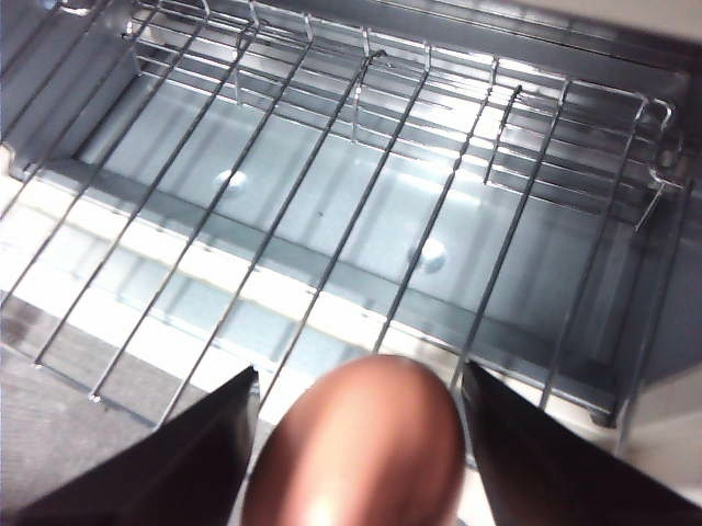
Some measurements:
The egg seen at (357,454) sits 3.7 inches from the camera.
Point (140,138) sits 10.7 inches from the camera.
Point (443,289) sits 8.6 inches from the camera.
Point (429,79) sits 10.0 inches from the camera.
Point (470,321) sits 8.2 inches from the camera.
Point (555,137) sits 9.5 inches from the camera.
